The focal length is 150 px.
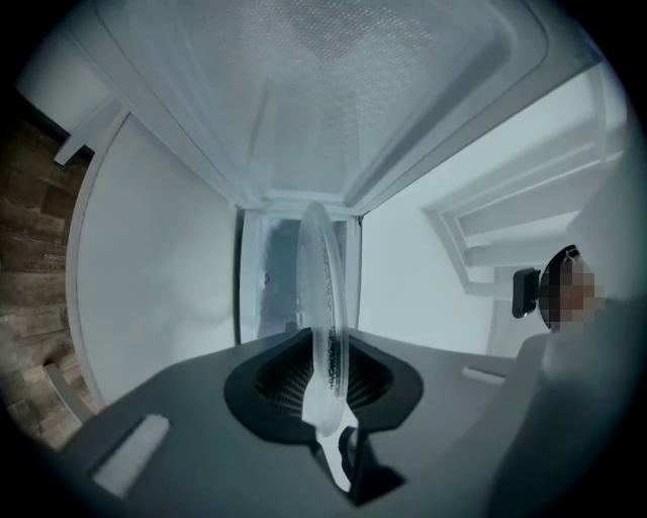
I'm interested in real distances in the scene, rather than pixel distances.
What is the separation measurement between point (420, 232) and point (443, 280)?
1.080ft

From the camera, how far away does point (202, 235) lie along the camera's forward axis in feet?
0.571

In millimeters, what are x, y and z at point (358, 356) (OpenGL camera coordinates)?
(20, -57, -79)

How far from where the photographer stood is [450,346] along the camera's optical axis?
0.746 m

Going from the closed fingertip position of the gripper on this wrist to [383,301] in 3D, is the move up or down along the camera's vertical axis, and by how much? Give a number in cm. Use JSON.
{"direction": "down", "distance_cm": 15.4}

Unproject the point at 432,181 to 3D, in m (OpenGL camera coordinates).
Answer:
(0.459, 0.323, -0.529)

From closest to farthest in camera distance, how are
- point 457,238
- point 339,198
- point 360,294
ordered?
point 339,198 < point 360,294 < point 457,238

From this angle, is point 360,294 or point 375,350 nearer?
point 375,350

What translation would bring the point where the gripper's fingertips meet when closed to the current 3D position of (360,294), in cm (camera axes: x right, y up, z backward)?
(6.3, -1.9, -17.8)

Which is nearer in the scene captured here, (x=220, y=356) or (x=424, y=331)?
(x=220, y=356)

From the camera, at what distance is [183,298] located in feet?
0.451

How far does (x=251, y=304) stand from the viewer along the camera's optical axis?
0.260 m

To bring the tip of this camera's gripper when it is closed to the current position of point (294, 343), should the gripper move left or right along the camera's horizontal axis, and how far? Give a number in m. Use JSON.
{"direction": "left", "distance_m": 0.026}

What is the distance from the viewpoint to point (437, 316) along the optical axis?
737 millimetres

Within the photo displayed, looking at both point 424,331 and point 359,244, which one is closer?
point 359,244

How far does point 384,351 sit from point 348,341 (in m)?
0.026

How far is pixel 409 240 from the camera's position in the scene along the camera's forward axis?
74.0 centimetres

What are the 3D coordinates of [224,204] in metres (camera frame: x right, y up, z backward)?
(-0.163, 0.087, -0.220)

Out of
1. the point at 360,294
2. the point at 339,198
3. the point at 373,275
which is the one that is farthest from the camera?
the point at 373,275

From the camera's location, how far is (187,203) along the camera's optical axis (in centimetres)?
13.7

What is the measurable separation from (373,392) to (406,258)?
0.774 m

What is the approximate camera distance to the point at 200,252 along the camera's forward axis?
17.2cm

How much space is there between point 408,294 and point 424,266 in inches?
7.26

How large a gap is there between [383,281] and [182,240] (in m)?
0.714

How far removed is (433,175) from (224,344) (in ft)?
2.690

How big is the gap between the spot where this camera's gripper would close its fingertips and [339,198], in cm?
19.2

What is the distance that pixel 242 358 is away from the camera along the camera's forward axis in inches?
2.53
